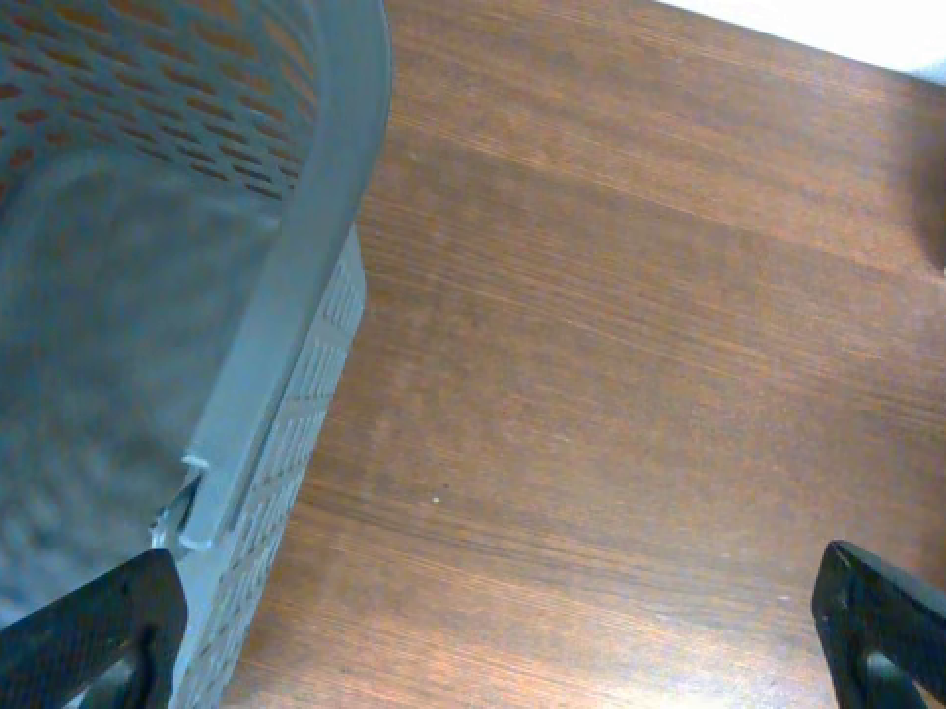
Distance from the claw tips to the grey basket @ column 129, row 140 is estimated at 411 mm.
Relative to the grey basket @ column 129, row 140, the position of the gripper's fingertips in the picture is lower.
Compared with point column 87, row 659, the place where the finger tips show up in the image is higher.
